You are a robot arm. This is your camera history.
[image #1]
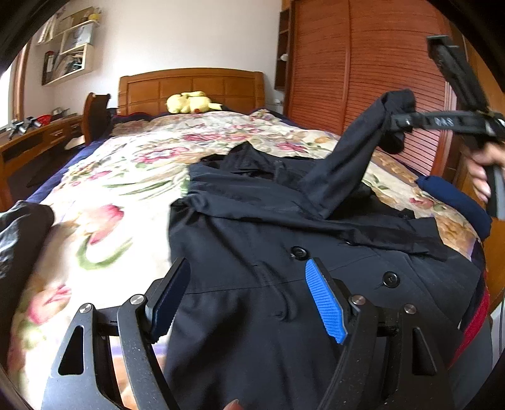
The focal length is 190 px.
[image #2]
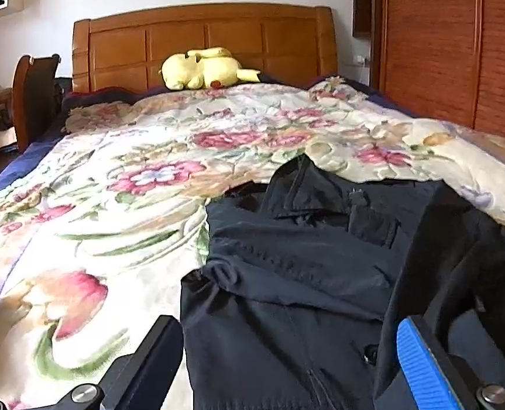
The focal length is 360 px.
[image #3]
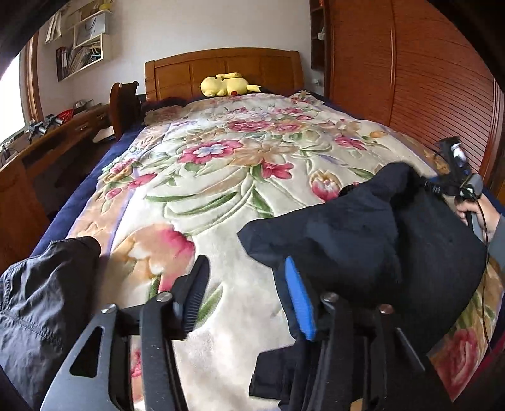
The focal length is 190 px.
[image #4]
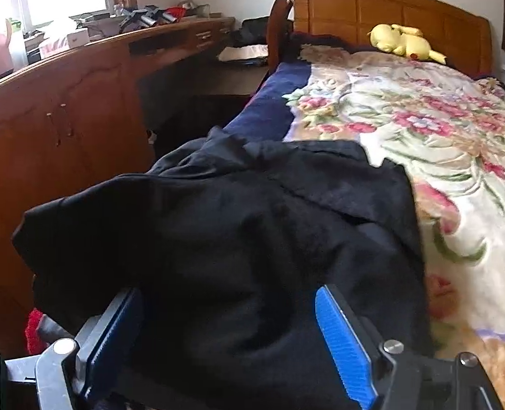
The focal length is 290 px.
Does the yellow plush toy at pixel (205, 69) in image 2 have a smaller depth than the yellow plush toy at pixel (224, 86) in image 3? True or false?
False
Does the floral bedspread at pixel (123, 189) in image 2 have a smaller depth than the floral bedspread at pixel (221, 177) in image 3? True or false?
False
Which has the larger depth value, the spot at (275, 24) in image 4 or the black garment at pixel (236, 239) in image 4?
The spot at (275, 24) in image 4
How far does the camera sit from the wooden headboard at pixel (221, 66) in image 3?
Approx. 130.4 cm
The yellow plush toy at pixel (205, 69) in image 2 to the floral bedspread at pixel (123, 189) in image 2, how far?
Approx. 109.4 cm
